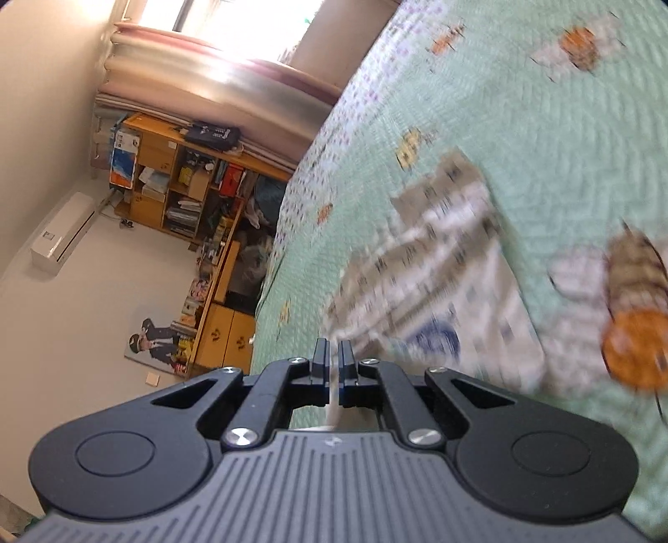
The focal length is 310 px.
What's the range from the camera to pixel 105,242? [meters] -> 2.2 meters
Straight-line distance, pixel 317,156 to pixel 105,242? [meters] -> 2.1 meters
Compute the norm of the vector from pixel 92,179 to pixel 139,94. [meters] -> 1.1 meters
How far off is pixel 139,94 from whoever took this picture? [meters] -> 1.9 meters
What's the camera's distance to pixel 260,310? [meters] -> 1.2 meters
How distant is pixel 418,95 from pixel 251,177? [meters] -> 2.0 meters
